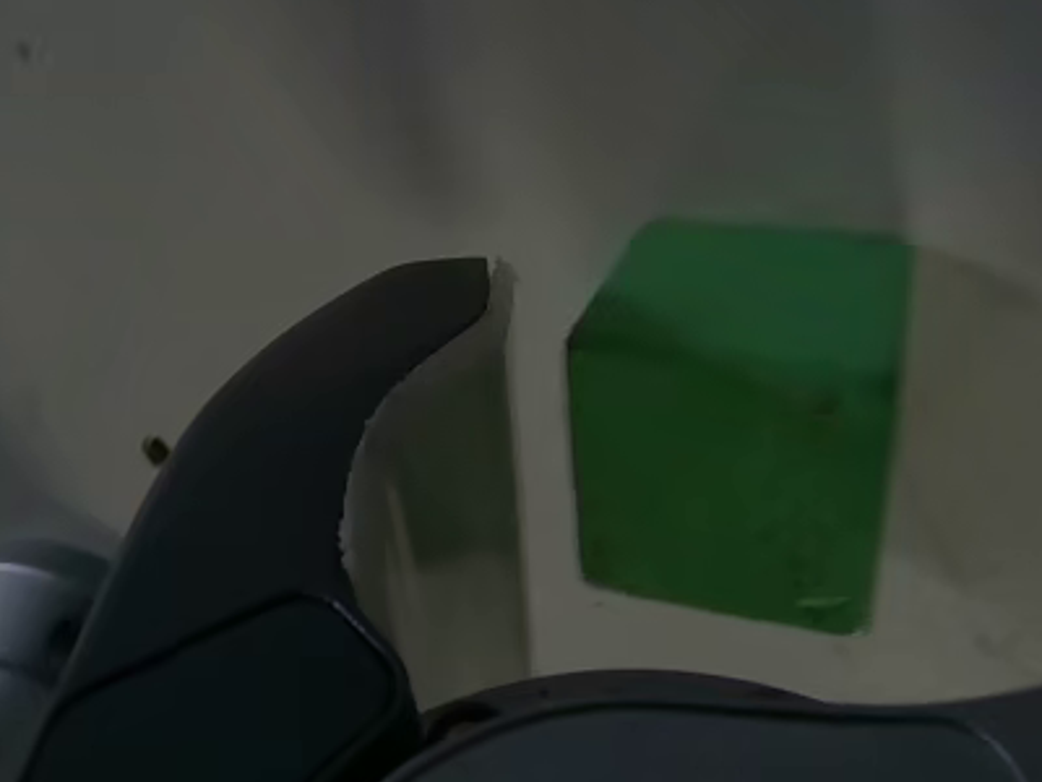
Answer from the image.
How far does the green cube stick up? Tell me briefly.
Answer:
It's 4.1 centimeters tall.
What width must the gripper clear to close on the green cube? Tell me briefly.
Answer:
My estimate is 3.9 centimeters.
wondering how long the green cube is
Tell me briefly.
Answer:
5.6 centimeters end to end.
